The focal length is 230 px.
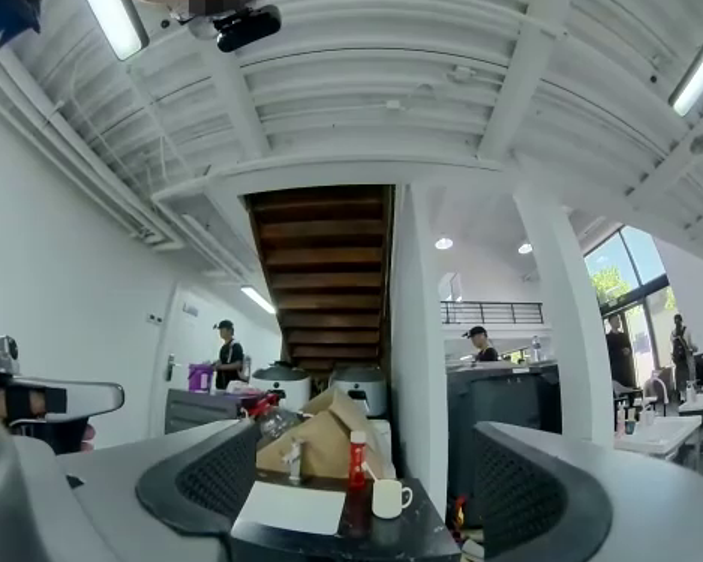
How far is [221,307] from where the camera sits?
3.283 m

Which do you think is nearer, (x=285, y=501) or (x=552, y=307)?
(x=285, y=501)

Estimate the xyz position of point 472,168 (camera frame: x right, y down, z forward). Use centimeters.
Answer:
(84.0, -81.2, 142.4)

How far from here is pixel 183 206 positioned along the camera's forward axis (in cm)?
188.2

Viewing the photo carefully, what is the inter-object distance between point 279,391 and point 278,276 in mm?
1197

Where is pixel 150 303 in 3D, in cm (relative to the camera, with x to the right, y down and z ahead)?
(-222.1, 18.1, 203.0)

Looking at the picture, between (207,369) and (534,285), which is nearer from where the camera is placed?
(207,369)

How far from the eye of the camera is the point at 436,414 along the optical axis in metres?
0.950

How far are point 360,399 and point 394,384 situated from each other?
780 millimetres

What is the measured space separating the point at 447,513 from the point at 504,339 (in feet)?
18.921

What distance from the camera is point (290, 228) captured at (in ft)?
6.746

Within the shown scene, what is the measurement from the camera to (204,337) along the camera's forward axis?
9.424ft

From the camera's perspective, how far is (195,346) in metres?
2.675

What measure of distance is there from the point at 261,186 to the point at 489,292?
6.300 meters

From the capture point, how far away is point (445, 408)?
3.146ft

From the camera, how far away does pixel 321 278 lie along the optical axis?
2322 millimetres

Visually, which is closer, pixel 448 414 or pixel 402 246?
pixel 448 414

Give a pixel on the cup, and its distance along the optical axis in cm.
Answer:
[390, 498], 45.4 cm
